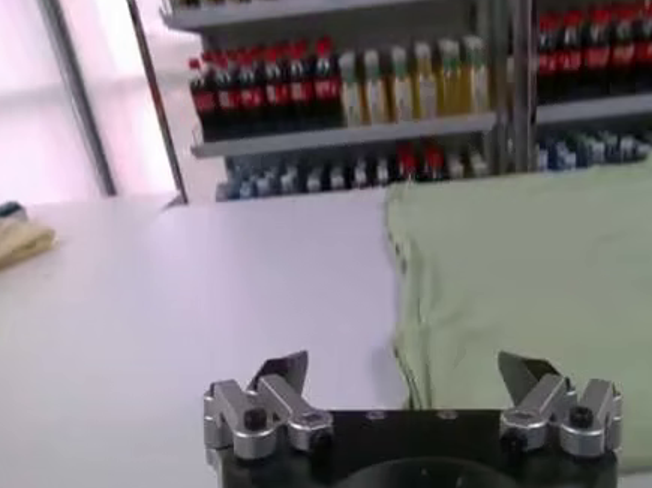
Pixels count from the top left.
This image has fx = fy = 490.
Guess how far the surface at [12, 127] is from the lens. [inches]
About 82.3 in from the camera.

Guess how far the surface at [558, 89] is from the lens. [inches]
About 46.9 in from the camera.

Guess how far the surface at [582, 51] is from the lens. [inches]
About 44.7 in from the camera.

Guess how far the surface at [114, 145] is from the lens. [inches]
About 84.1 in from the camera.

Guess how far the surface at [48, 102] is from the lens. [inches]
About 80.0 in from the camera.

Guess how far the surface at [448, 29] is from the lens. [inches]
About 50.9 in from the camera.

